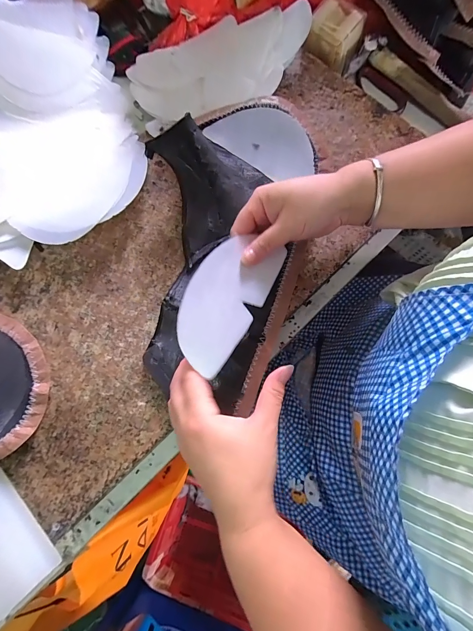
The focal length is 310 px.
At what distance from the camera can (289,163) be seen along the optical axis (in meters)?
0.371

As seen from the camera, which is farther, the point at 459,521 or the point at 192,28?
the point at 192,28

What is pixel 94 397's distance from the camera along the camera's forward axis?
319 millimetres

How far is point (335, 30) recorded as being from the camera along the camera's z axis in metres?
0.391

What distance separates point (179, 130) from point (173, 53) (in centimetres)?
21.8

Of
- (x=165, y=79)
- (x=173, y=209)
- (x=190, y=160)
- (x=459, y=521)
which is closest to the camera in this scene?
(x=459, y=521)

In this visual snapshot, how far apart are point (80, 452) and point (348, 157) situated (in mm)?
443

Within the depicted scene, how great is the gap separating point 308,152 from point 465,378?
0.305 meters

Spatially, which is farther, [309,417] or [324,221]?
[309,417]

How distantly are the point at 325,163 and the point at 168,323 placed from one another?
26.4cm

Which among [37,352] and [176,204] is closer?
[37,352]

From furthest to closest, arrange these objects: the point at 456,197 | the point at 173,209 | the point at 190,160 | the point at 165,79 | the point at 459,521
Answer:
the point at 165,79
the point at 173,209
the point at 190,160
the point at 456,197
the point at 459,521

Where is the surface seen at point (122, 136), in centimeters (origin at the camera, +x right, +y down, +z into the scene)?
(-14.6, -22.7, 39.2)

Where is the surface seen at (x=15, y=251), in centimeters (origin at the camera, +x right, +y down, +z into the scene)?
(-24.7, -7.1, 34.5)

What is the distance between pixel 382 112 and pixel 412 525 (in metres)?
0.436

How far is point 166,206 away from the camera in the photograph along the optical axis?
36.9 centimetres

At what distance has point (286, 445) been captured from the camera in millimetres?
416

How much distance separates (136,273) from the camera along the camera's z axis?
1.149 feet

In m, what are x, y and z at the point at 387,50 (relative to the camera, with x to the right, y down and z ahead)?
(0.202, -0.355, 0.412)

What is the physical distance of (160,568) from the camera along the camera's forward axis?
900 millimetres

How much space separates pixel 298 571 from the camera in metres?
0.215

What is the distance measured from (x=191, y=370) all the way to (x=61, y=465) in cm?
17.4

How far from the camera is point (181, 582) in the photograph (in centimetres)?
88.0
